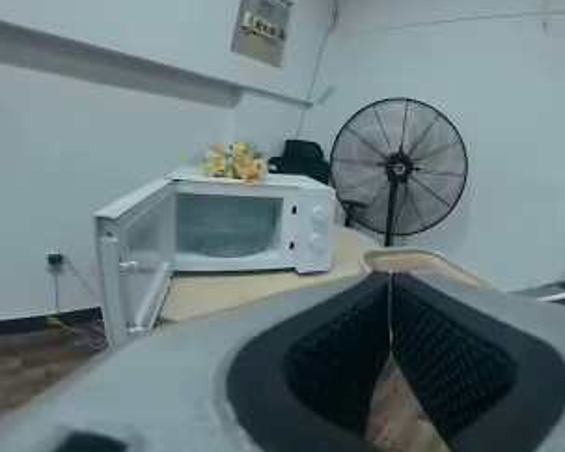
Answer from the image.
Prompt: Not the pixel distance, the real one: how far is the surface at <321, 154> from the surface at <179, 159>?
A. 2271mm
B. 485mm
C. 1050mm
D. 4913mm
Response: C

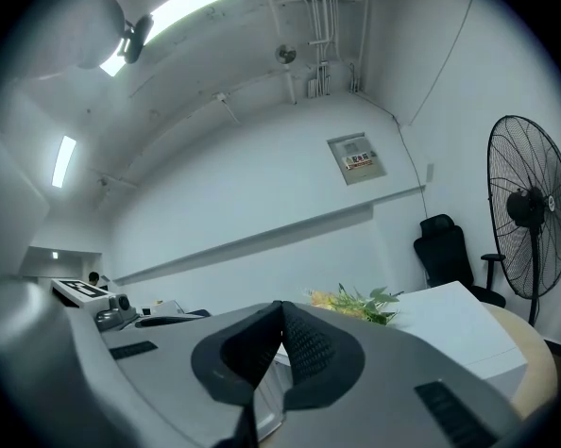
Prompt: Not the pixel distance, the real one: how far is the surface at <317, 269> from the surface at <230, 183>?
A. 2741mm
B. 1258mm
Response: B

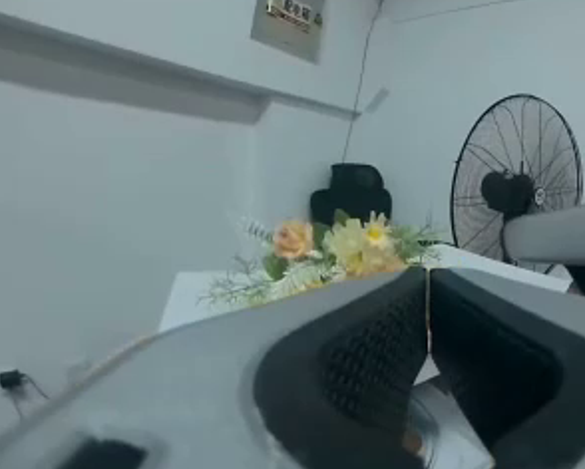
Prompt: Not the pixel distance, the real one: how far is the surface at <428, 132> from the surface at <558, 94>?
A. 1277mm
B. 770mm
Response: B

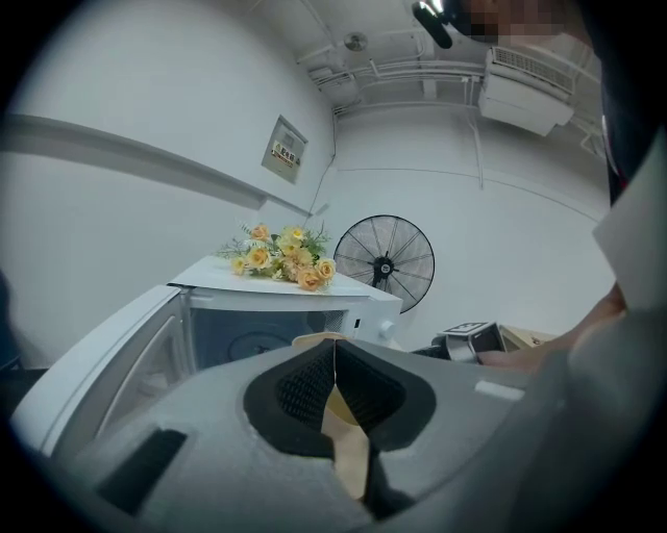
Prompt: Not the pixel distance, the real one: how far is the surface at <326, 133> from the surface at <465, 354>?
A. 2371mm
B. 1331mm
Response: A

